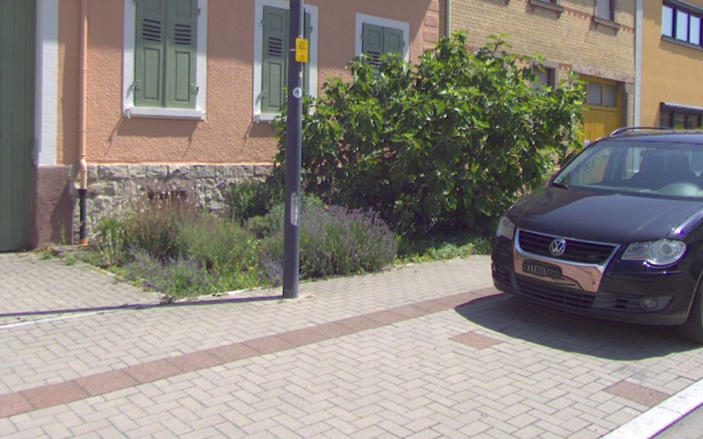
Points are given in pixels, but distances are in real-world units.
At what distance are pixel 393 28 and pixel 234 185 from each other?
14.1 feet

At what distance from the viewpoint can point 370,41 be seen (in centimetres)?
1164

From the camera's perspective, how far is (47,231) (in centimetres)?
819

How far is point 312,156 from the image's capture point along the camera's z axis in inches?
393

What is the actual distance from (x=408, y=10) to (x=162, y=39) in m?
5.09

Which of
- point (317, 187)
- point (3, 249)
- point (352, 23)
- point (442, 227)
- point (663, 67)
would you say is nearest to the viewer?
point (3, 249)

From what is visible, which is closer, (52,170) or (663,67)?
(52,170)

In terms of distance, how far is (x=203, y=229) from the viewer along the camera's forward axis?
7114mm

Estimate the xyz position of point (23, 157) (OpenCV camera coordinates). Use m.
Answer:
(-4.14, -0.74, 8.12)

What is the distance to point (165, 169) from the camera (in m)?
9.19

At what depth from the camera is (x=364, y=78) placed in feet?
33.9

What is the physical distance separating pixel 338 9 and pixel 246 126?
272 centimetres

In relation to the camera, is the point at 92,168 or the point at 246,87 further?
the point at 246,87

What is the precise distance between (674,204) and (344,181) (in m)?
4.65

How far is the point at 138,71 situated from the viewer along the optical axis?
877 cm

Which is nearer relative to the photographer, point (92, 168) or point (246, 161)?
point (92, 168)

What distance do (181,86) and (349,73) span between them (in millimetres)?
3117

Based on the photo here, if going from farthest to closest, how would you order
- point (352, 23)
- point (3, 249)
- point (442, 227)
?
point (352, 23) > point (442, 227) > point (3, 249)

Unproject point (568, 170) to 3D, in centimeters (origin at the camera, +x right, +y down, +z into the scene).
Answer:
(212, -47, 662)

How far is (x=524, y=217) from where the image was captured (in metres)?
5.76

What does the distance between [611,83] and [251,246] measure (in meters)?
14.0

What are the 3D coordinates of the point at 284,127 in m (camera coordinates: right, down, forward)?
(-0.99, -1.29, 9.58)

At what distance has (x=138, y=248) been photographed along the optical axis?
23.9ft
